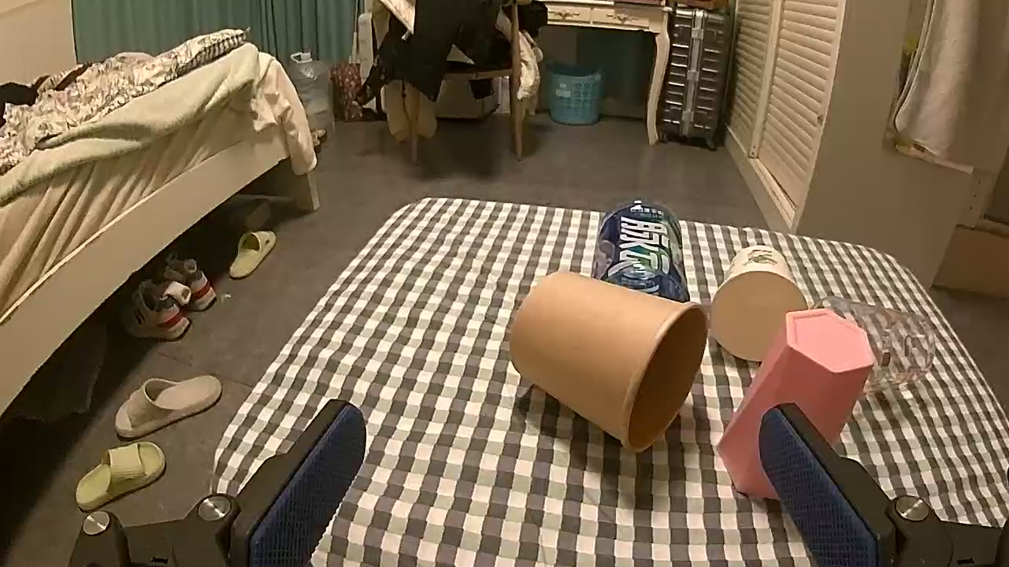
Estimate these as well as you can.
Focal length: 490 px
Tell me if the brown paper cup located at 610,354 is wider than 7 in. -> no
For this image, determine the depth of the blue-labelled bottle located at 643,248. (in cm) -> That's 33.1 cm.
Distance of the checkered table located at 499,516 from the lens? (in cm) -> The depth is 22.0 cm.
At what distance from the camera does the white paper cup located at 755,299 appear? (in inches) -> Its depth is about 12.3 in.
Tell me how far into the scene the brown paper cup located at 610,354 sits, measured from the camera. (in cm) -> Its depth is about 22.9 cm.
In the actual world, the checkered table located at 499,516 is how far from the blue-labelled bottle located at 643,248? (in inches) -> The distance is about 7.8 in.
